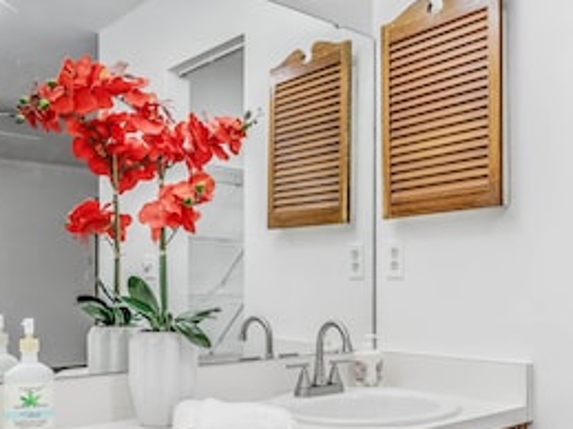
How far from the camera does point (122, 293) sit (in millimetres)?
1699

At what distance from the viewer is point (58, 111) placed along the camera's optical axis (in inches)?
62.7

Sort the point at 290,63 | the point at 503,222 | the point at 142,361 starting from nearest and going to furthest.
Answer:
the point at 142,361, the point at 503,222, the point at 290,63

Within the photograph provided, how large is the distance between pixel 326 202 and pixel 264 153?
249 millimetres

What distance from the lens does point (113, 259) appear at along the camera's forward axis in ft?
5.59

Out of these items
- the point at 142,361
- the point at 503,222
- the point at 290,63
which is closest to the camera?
the point at 142,361

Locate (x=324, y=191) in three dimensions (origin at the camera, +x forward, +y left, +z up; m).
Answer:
(2.21, -0.13, 0.07)

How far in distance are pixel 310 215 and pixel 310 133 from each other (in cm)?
27

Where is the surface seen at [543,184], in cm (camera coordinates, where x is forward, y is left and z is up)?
(175, -68, 8)

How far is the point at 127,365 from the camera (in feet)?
5.49

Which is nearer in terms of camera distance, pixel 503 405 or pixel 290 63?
pixel 503 405

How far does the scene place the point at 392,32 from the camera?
2.15m

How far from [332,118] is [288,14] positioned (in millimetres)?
345

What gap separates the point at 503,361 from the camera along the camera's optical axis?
1.79 metres

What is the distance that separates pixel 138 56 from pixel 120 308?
637mm

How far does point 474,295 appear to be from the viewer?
1.90 metres

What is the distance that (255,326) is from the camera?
2003 millimetres

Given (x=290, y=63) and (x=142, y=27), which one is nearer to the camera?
(x=142, y=27)

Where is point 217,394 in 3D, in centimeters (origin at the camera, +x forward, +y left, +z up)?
(187, 18, -49)

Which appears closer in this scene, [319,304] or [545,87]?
[545,87]

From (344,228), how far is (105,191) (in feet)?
2.70

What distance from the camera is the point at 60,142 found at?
1.66 meters

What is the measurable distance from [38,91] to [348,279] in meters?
1.06
